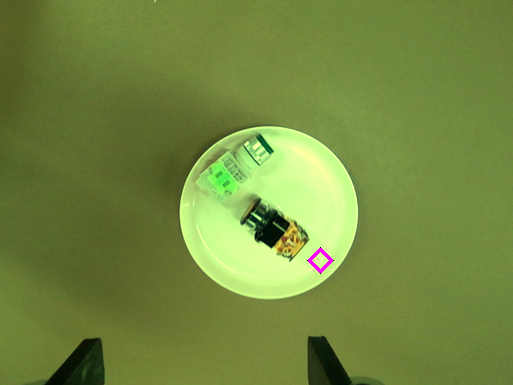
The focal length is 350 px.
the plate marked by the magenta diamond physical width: 0.186 m
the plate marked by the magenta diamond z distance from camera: 0.379 m
